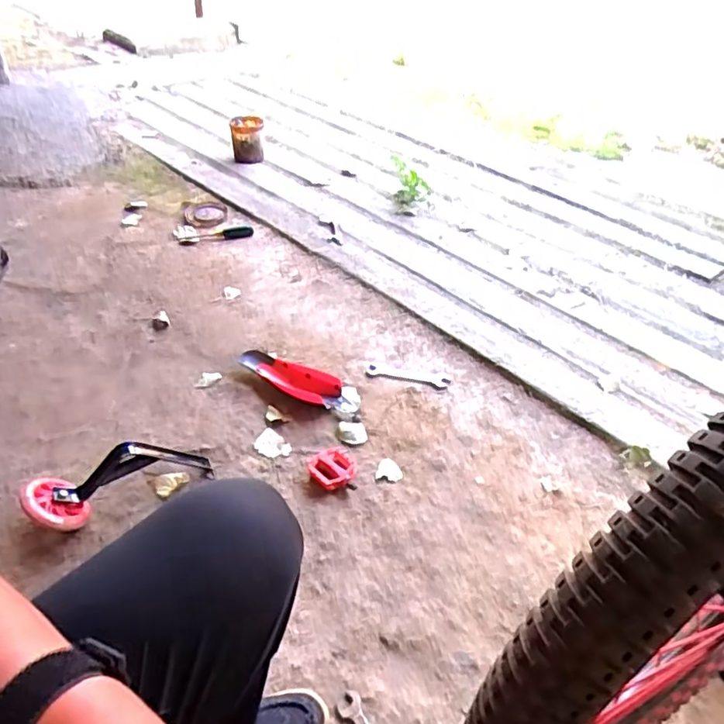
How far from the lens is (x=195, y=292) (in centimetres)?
144.8

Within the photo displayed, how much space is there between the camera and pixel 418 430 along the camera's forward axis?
44.13 inches

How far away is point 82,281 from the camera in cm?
150.6

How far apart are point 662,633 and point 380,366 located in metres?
0.984

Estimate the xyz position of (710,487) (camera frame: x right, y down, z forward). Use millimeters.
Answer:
(160, 57, 261)

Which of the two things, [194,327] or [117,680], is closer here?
[117,680]

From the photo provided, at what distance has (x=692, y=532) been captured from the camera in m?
0.260

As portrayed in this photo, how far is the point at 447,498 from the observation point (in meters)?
1.002

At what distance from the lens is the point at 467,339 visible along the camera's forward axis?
50.02 inches

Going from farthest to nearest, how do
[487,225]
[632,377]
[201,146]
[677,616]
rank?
[201,146], [487,225], [632,377], [677,616]

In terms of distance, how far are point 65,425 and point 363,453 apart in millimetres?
566

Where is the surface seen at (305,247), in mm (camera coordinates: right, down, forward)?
(-154, -314, 1562)

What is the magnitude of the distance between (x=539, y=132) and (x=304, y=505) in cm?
200.1

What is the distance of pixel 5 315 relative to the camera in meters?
1.342

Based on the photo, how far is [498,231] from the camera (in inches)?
64.29

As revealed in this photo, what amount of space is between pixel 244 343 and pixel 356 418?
0.343 meters

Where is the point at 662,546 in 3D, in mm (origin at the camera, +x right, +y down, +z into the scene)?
(138, 85, 262)

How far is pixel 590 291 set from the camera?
57.14 inches

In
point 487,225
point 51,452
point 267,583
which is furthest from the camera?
point 487,225

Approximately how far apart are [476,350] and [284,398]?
17.01 inches

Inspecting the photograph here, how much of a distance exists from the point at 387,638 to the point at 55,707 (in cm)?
68.6

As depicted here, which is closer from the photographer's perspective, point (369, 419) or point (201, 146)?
point (369, 419)

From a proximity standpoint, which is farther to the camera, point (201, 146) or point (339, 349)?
point (201, 146)
